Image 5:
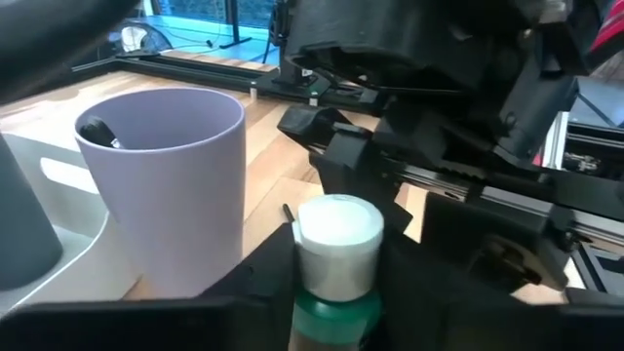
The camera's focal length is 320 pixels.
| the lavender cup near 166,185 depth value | 13 centimeters |
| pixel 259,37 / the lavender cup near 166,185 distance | 482 centimeters |
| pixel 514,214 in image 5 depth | 9 centimeters |
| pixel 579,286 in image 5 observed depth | 24 centimeters |
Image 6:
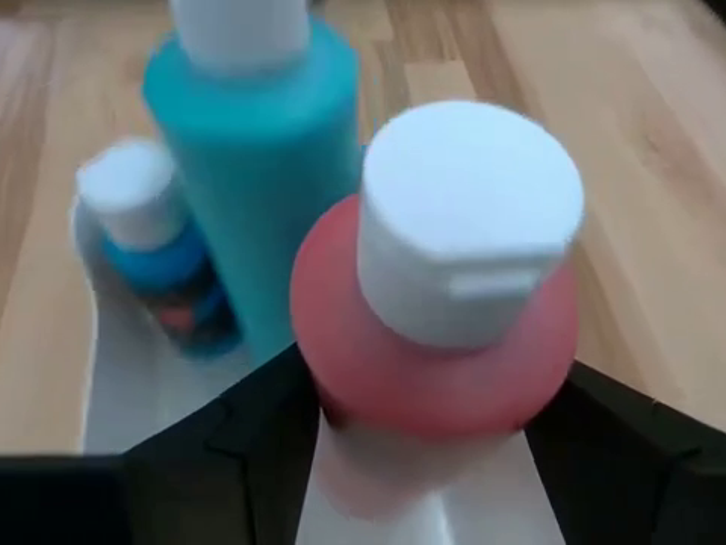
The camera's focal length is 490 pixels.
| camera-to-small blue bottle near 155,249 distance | 15 centimeters |
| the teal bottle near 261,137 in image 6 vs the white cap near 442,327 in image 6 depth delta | 4 centimeters |
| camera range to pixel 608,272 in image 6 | 25 centimeters |
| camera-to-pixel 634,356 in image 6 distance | 23 centimeters |
